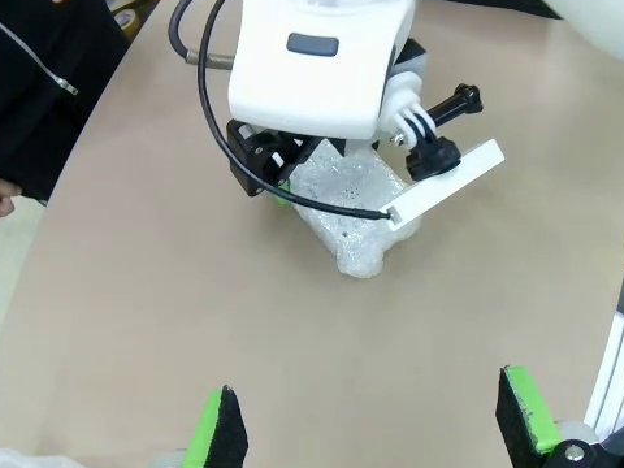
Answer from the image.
Between the surface at <264, 16> and the surface at <72, 412>, the lens is nearest to the surface at <264, 16>.
Seen from the camera, the surface at <540, 160> lies at a depth of 42.4cm.
Checking the surface at <532, 336> against the surface at <191, 100>, the one with less depth is the surface at <532, 336>.
From where the picture was taken, the surface at <528, 116> is about 43.7cm away.
The surface at <540, 160> and the surface at <191, 100> are 36.6cm apart.
The camera's distance to the surface at <338, 172> comes out to 38.9cm.
